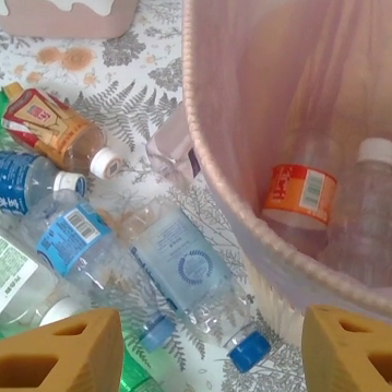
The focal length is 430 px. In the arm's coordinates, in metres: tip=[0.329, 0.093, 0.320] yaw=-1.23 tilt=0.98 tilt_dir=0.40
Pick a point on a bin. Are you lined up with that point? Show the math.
Bin: pixel (220, 174)
Going straight down, the gripper lands at: (244, 390)
Error right in the picture ~ 0.002 m
Error up in the picture ~ 0.039 m
Picture right, in the arm's axes = (cos(yaw), sin(yaw)) = (cos(-1.23), sin(-1.23)) = (0.334, -0.942)
Picture up, in the arm's axes = (-sin(yaw), cos(yaw)) = (0.942, 0.334)
Move = error right * picture right + error up * picture up = 0.002 * (0.334, -0.942) + 0.039 * (0.942, 0.334) = (0.037, 0.011) m
New position = tip + move = (0.329, 0.093) + (0.037, 0.011) = (0.366, 0.104) m
Length of the move = sqrt(0.037**2 + 0.011**2) = 0.039 m
Lined up (within 0.02 m)? 0.039 >= 0.02, so no
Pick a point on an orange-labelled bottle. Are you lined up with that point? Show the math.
Orange-labelled bottle: pixel (298, 197)
Going straight down, the gripper lands at: (244, 390)
Error right in the picture ~ 0.053 m
Error up in the picture ~ 0.140 m
Picture right, in the arm's axes = (cos(yaw), sin(yaw)) = (cos(-1.23), sin(-1.23)) = (0.334, -0.942)
Picture up, in the arm's axes = (-sin(yaw), cos(yaw)) = (0.942, 0.334)
Move = error right * picture right + error up * picture up = 0.053 * (0.334, -0.942) + 0.140 * (0.942, 0.334) = (0.150, -0.003) m
New position = tip + move = (0.329, 0.093) + (0.150, -0.003) = (0.479, 0.090) m
Length of the move = sqrt(0.150**2 + (-0.003)**2) = 0.150 m
Lined up (within 0.02 m)? 0.150 >= 0.02, so no
